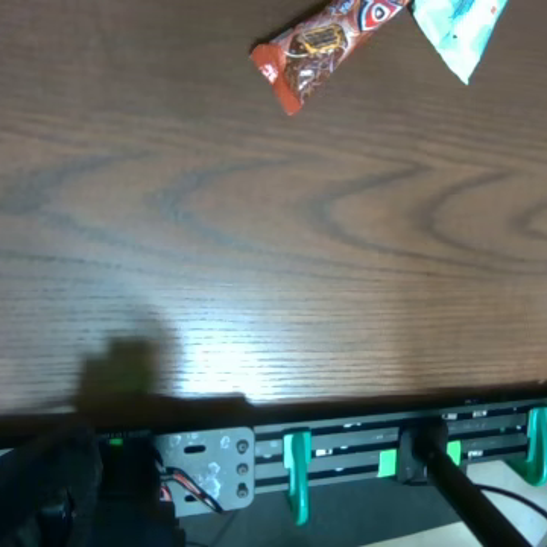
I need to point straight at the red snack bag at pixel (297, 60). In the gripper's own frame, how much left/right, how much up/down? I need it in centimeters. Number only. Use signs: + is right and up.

[-2.6, 5.5]

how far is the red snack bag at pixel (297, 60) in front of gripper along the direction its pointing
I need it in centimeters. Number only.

31.0

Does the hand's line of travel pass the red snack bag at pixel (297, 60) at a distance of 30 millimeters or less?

no

